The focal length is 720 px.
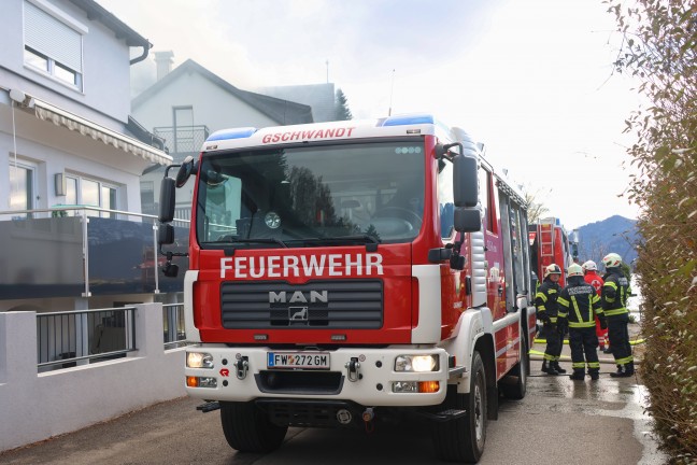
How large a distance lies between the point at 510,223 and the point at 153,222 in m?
5.69

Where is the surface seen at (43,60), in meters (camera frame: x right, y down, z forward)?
(-5.55, -3.12, 13.08)

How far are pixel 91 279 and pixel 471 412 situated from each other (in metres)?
6.29

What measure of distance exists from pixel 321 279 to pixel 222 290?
2.78 feet

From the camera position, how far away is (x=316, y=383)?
5.41 meters

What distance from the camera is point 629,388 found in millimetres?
10156

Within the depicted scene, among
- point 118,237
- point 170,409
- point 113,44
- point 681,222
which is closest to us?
point 681,222

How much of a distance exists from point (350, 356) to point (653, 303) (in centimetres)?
353

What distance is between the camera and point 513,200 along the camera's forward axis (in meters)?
9.57

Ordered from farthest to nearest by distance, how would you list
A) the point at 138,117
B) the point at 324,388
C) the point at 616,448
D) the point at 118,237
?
the point at 138,117
the point at 118,237
the point at 616,448
the point at 324,388

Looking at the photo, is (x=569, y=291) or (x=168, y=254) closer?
(x=168, y=254)

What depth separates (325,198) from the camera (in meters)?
5.59

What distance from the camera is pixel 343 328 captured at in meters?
5.31

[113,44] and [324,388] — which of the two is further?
[113,44]

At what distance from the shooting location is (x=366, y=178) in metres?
5.55

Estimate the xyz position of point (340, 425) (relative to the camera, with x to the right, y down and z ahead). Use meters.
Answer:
(-0.06, 1.46, 5.45)

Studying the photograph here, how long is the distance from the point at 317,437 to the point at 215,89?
2450cm

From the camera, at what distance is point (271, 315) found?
18.1ft

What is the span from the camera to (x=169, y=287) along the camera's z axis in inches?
460

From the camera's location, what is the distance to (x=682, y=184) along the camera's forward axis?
419 cm

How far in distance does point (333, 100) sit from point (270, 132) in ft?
110

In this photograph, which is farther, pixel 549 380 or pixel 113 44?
pixel 113 44

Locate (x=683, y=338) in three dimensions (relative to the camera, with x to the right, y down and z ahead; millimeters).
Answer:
(2130, 673, 4570)
